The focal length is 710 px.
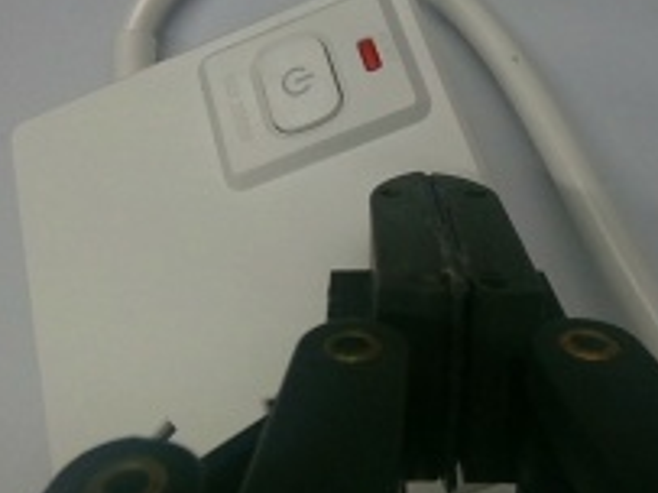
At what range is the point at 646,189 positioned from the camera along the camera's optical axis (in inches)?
5.02

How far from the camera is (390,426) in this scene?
6.2 cm

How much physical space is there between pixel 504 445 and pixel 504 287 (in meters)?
0.017

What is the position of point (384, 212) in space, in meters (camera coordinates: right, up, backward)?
(0.007, 0.004, -0.089)

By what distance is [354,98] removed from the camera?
0.120 meters

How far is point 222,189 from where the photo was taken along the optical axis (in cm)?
12.6

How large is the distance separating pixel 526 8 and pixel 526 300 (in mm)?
91

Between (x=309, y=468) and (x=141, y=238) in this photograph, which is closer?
(x=309, y=468)

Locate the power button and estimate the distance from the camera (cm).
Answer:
(286, 89), 12.4 cm

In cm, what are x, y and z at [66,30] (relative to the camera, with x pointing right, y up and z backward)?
(-6.6, 5.5, -17.8)

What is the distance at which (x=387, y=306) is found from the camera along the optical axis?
77 mm

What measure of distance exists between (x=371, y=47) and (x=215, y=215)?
40 millimetres

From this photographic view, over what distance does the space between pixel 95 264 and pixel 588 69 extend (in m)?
0.102

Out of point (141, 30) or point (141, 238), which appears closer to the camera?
point (141, 238)

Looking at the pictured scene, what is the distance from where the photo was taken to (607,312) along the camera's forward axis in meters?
0.124

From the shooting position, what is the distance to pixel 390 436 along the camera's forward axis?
61mm

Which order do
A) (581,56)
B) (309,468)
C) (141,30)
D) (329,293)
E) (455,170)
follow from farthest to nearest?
(141,30)
(581,56)
(455,170)
(329,293)
(309,468)

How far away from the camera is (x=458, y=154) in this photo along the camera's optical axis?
113 mm
